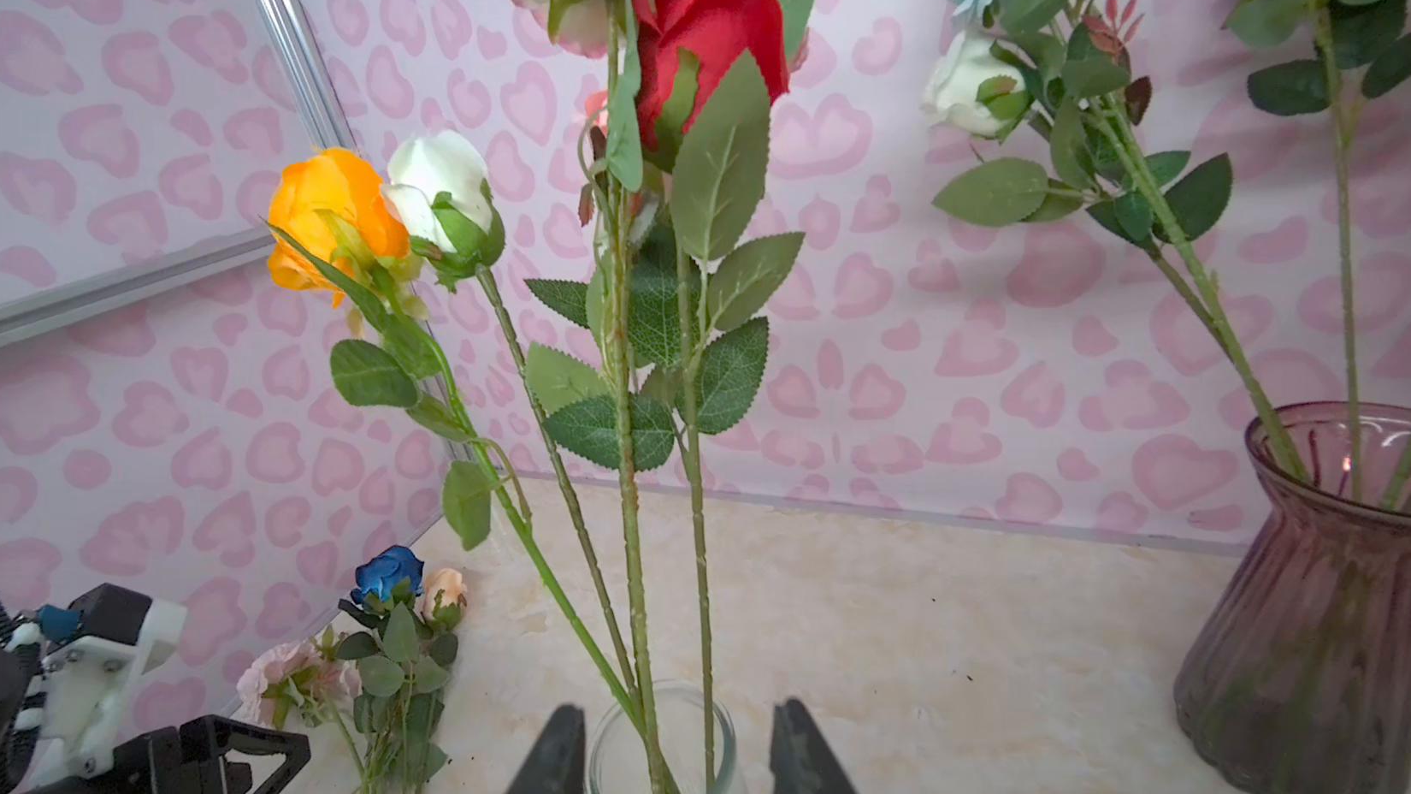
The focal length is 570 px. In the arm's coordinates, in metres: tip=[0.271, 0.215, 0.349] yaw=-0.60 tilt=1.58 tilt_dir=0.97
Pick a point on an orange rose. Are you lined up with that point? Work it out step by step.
Orange rose: pixel (333, 184)
Where the gripper would land if lowered straight down: below the image
Error right in the image ≈ -0.137 m
Error up in the image ≈ 0.218 m
Image right, in the arm's axes = (cos(yaw), sin(yaw)) = (cos(-0.60), sin(-0.60)) = (0.825, -0.565)
Image up, in the arm's axes = (-sin(yaw), cos(yaw)) = (0.565, 0.825)
Move = error right × image right + error up × image up = -0.137 × (0.825, -0.565) + 0.218 × (0.565, 0.825) = (0.010, 0.257) m
Goal = tip + move = (0.271, 0.215) + (0.010, 0.257) = (0.281, 0.472) m
Distance to move = √(0.010² + 0.257²) = 0.257 m
Lined up (within 0.02 m)? 0.257 ≥ 0.02, so no
